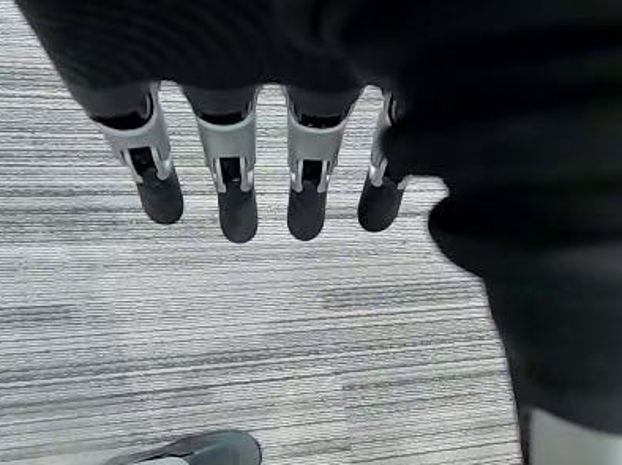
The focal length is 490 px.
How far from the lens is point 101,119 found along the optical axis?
116mm

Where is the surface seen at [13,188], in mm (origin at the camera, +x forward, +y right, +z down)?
(500, -311, -46)

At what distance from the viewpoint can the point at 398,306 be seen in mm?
587

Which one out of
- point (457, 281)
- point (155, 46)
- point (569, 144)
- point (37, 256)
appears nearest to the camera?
point (569, 144)

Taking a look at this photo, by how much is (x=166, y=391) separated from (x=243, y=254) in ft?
0.560

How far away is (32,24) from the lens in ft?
0.258

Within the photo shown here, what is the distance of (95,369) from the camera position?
47.5 cm

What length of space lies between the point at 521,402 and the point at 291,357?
1.570ft

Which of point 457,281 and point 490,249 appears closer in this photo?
point 490,249

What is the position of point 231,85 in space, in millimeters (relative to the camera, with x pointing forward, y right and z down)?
(92, -15, -26)

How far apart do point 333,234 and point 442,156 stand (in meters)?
0.521

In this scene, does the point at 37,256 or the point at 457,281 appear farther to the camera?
the point at 457,281

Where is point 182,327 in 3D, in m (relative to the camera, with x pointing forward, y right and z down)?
(0.510, -0.138, 0.101)

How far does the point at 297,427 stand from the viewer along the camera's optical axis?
517 mm

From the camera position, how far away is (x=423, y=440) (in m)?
0.559

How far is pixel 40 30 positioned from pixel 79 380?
0.470 m

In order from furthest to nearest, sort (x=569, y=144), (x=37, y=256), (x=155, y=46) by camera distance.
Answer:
1. (x=37, y=256)
2. (x=155, y=46)
3. (x=569, y=144)

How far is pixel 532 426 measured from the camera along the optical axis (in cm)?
7.2

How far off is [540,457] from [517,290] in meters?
0.028

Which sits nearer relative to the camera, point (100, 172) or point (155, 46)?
point (155, 46)

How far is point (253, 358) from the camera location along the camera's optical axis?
522 mm

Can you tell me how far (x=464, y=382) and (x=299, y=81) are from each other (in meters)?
0.571

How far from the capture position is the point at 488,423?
0.592 metres
